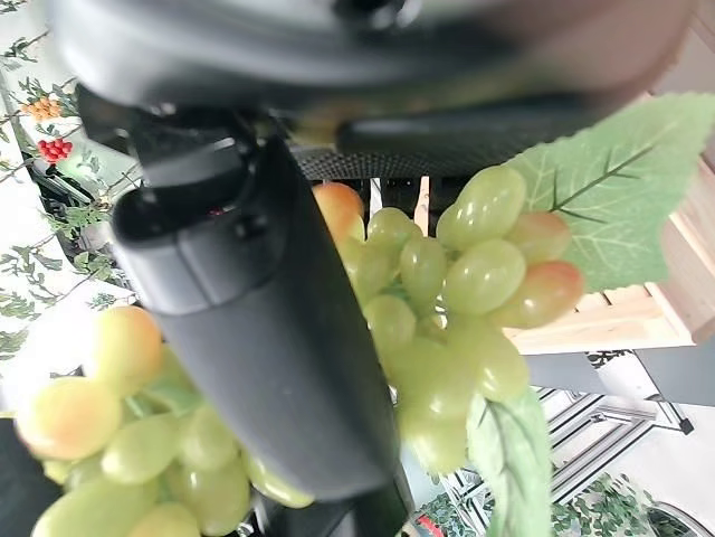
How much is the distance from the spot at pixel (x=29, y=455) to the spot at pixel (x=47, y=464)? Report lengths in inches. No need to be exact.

Roughly 1 inch in a straight line.

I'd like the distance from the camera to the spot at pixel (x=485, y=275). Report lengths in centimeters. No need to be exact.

Looks like 9 centimeters.

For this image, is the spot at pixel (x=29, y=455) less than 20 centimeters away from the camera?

Yes

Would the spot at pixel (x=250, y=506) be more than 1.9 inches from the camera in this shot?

Yes

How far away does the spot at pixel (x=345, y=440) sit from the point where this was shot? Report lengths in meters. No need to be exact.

It's roughly 0.07 meters from the lens.

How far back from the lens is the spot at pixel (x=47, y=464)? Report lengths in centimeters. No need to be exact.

Somewhere near 9 centimeters.

